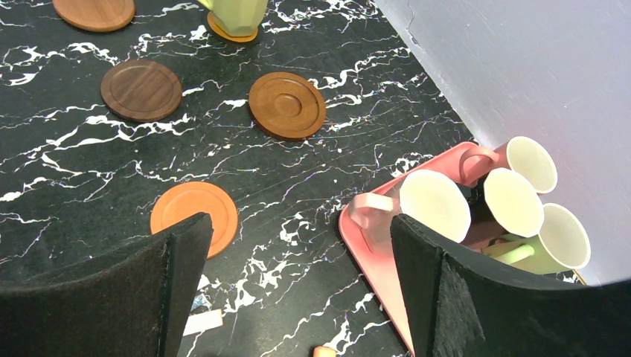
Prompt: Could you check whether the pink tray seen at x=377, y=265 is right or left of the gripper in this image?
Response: right

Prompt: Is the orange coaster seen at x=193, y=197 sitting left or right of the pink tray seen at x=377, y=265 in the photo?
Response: left

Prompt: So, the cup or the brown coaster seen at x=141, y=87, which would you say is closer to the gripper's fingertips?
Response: cup

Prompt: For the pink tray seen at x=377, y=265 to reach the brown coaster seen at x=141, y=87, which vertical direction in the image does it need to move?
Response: up

